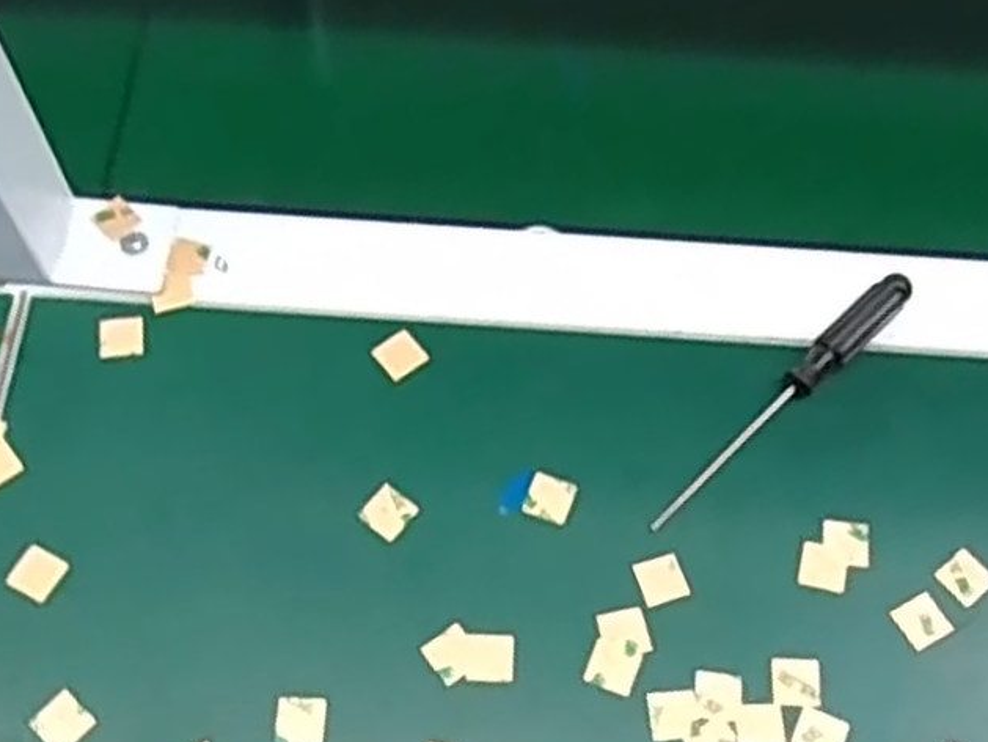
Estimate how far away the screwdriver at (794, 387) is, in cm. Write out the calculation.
Opposite edges: (651, 532), (906, 277)
Real size across the line of sight ~ 12.7 cm
Size in pixels = sqrt((906 - 651)**2 + (532 - 277)**2) = 361 px
Focal length ~ 1150 px
Depth = focal length * real size / size in pixels = 1150 * 12.7 / 361 = 40.5 cm
